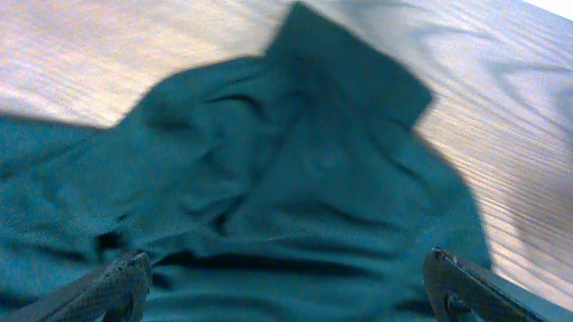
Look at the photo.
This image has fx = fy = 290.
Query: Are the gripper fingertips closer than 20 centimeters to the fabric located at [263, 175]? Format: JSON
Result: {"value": false}
